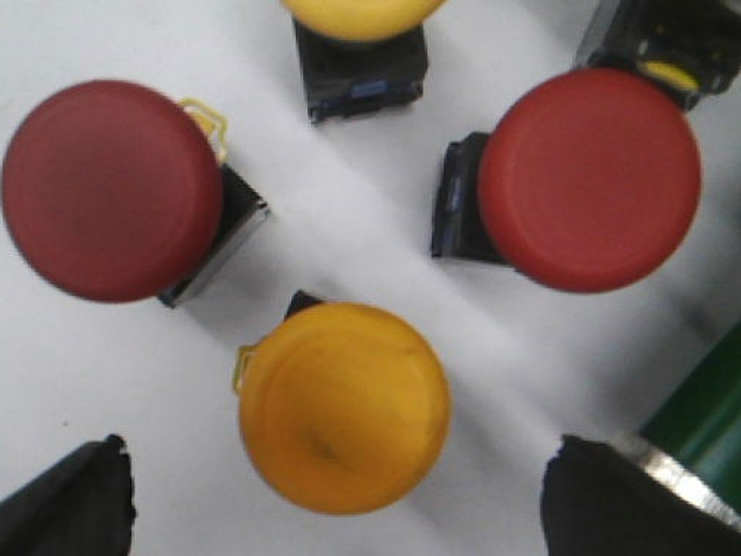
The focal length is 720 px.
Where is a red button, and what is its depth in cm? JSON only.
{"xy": [111, 176], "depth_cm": 12.5}
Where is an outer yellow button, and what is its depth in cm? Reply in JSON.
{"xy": [345, 388], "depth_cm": 12.8}
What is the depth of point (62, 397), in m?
0.202
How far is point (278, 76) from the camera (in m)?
0.198
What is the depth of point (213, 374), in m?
0.203
